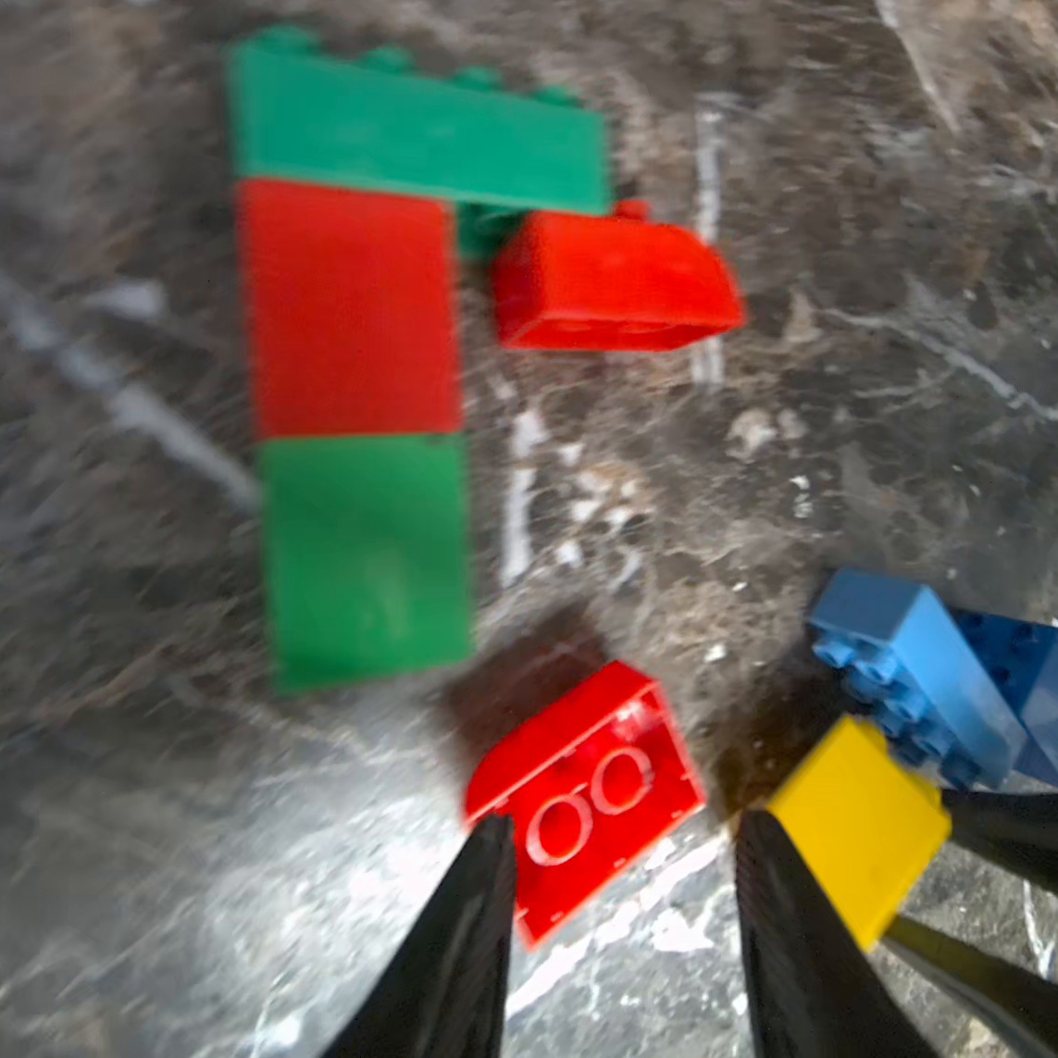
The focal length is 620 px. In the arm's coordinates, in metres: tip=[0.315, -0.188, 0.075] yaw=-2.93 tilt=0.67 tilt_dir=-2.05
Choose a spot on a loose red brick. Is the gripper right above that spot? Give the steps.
Loose red brick: pixel (590, 804)
Where the gripper would land: (528, 746)
Error right in the picture ≈ 0.014 m
Error up in the picture ≈ -0.013 m
Picture right, in the arm's axes = (cos(yaw), sin(yaw)) = (cos(-2.93), sin(-2.93)) = (-0.978, -0.210)
Picture up, in the arm's axes = (-sin(yaw), cos(yaw)) = (0.210, -0.978)
Move = error right · picture right + error up · picture up = 0.014 · (-0.978, -0.210) + (-0.013) · (0.210, -0.978) = (-0.016, 0.010) m
Target = tip + move = (0.315, -0.188) + (-0.016, 0.010) = (0.299, -0.178) m
Length of the move = √((-0.016)² + 0.010²) = 0.019 m
Lined up (within 0.02 m)? 0.019 < 0.02, so yes
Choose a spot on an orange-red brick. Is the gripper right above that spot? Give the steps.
Orange-red brick: pixel (613, 278)
Where the gripper would land: (528, 746)
Error right in the picture ≈ 0.012 m
Error up in the picture ≈ 0.089 m
Picture right, in the arm's axes = (cos(yaw), sin(yaw)) = (cos(-2.93), sin(-2.93)) = (-0.978, -0.210)
Picture up, in the arm's axes = (-sin(yaw), cos(yaw)) = (0.210, -0.978)
Move = error right · picture right + error up · picture up = 0.012 · (-0.978, -0.210) + 0.089 · (0.210, -0.978) = (0.007, -0.090) m
Target = tip + move = (0.315, -0.188) + (0.007, -0.090) = (0.322, -0.278) m
Length of the move = √(0.007² + (-0.090)²) = 0.090 m
Lined up (within 0.02 m)? 0.090 ≥ 0.02, so no
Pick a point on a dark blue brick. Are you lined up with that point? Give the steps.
Dark blue brick: pixel (1039, 691)
Where the gripper would land: (528, 746)
Error right in the picture ≈ 0.155 m
Error up in the picture ≈ -0.006 m (measured in the arm's xy plane; from this camera angle, the point appears above the landing spot)
Picture right, in the arm's axes = (cos(yaw), sin(yaw)) = (cos(-2.93), sin(-2.93)) = (-0.978, -0.210)
Picture up, in the arm's axes = (-sin(yaw), cos(yaw)) = (0.210, -0.978)
Move = error right · picture right + error up · picture up = 0.155 · (-0.978, -0.210) + (-0.006) · (0.210, -0.978) = (-0.153, -0.027) m
Target = tip + move = (0.315, -0.188) + (-0.153, -0.027) = (0.162, -0.215) m
Length of the move = √((-0.153)² + (-0.027)²) = 0.155 m
Lined up (within 0.02 m)? 0.155 ≥ 0.02, so no
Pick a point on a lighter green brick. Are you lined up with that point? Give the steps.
Lighter green brick: pixel (370, 558)
Where the gripper would land: (528, 746)
Error right in the picture ≈ -0.032 m
Error up in the picture ≈ 0.040 m
Picture right, in the arm's axes = (cos(yaw), sin(yaw)) = (cos(-2.93), sin(-2.93)) = (-0.978, -0.210)
Picture up, in the arm's axes = (-sin(yaw), cos(yaw)) = (0.210, -0.978)
Move = error right · picture right + error up · picture up = -0.032 · (-0.978, -0.210) + 0.040 · (0.210, -0.978) = (0.040, -0.032) m
Target = tip + move = (0.315, -0.188) + (0.040, -0.032) = (0.355, -0.220) m
Length of the move = √(0.040² + (-0.032)²) = 0.051 m
Lined up (within 0.02 m)? 0.051 ≥ 0.02, so no
